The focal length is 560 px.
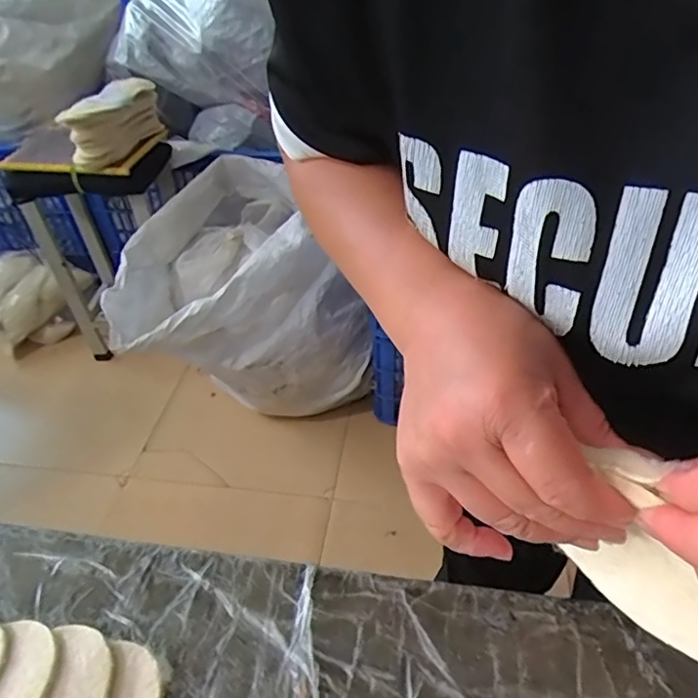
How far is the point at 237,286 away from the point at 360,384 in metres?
0.413

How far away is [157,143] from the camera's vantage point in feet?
4.514

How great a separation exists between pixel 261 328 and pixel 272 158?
1.700ft

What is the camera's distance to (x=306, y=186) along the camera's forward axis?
1.196 ft

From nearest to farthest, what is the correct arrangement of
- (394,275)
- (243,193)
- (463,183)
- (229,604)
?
(463,183) < (394,275) < (229,604) < (243,193)

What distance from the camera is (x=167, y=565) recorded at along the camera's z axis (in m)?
0.340

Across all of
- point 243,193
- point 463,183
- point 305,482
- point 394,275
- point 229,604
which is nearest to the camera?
point 463,183

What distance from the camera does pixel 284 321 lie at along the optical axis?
3.973 feet

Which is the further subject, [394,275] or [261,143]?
[261,143]

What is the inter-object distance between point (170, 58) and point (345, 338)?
0.886 metres

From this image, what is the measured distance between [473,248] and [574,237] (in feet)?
0.149

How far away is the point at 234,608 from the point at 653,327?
26.4 centimetres

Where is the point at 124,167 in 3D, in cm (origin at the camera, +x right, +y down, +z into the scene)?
(-50.8, -41.1, 126.8)

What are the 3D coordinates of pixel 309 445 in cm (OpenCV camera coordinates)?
(-9.7, 24.0, 138.0)

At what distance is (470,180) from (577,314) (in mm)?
72

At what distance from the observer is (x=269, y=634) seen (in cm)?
30.8

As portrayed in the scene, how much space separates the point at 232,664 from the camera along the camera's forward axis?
29.7cm

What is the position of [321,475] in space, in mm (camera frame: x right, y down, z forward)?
(-65, 304, 1327)

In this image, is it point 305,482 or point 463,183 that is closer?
point 463,183

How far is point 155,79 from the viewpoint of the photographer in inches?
58.90

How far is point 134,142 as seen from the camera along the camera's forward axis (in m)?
1.299

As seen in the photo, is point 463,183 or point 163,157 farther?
point 163,157

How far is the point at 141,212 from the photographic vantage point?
1.428 metres
